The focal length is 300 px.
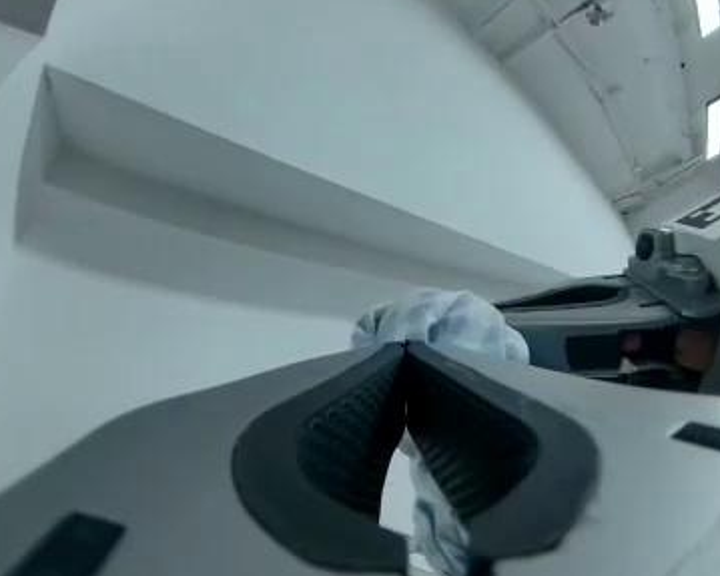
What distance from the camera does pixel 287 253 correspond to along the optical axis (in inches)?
19.55

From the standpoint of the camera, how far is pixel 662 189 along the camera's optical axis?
2.89 m

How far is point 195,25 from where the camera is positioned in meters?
0.29

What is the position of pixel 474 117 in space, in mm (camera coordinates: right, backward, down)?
(354, -789, -517)

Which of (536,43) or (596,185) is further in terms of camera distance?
(596,185)

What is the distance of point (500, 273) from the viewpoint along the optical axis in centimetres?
80.5

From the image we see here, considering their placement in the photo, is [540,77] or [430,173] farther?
[540,77]

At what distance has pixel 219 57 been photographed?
0.31 meters

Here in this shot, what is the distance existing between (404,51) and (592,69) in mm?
2271

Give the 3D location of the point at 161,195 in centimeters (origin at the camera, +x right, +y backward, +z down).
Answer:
(-28.9, -38.9, -11.6)

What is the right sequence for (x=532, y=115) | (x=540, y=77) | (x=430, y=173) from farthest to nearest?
(x=540, y=77) > (x=532, y=115) > (x=430, y=173)

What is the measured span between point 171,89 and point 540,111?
230.4cm

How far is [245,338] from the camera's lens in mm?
431

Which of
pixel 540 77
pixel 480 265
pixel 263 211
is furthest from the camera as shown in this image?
pixel 540 77

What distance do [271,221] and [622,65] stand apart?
3018 mm

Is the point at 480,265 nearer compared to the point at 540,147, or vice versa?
the point at 480,265

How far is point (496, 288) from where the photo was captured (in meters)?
0.86

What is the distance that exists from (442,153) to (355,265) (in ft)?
1.00

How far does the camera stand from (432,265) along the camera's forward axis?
707mm

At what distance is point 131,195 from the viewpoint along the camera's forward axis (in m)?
0.36

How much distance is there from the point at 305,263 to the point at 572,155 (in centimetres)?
254.0

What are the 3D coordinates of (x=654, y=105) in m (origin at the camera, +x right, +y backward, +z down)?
(2.938, -1.796, -1.612)

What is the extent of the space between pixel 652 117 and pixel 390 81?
137.11 inches
